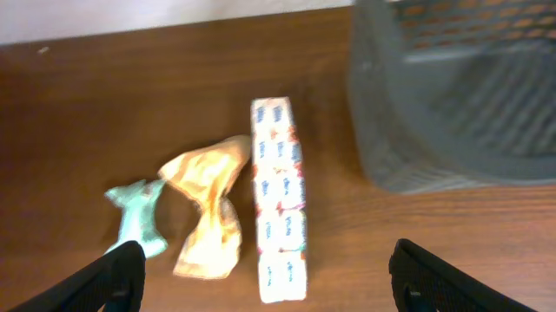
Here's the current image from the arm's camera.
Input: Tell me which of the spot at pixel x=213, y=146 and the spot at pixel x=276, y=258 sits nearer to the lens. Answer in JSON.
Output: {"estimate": "spot at pixel x=276, y=258"}
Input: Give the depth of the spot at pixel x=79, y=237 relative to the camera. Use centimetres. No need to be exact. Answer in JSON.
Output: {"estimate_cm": 44}
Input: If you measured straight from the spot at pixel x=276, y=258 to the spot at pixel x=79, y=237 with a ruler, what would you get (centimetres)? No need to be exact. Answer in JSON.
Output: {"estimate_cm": 33}
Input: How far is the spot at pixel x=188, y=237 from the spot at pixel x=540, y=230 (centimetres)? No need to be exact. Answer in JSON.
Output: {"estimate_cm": 50}
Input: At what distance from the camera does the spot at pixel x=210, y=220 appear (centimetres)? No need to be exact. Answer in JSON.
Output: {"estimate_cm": 39}
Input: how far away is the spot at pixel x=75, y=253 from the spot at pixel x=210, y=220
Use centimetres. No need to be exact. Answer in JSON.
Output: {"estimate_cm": 23}
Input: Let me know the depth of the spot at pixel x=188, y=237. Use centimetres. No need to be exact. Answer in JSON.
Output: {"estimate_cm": 41}
